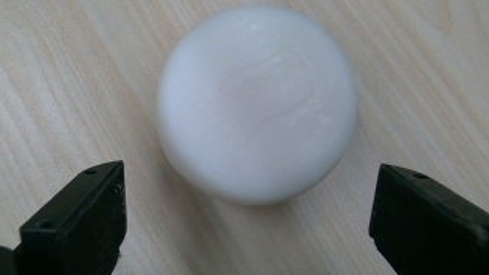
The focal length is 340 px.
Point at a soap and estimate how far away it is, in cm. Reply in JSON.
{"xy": [256, 104], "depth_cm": 10.3}
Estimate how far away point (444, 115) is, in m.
0.143
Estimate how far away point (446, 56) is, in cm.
14.4
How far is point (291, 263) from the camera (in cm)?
13.7
